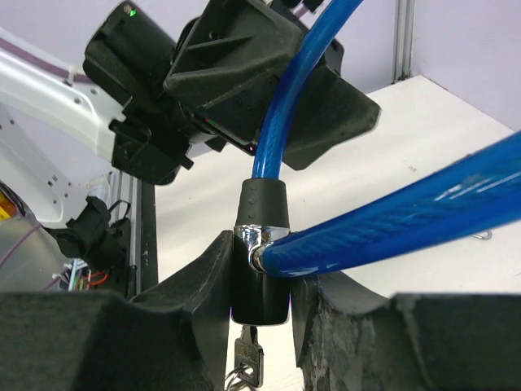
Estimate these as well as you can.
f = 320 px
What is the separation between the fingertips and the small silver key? Around 0.048m to the small silver key.
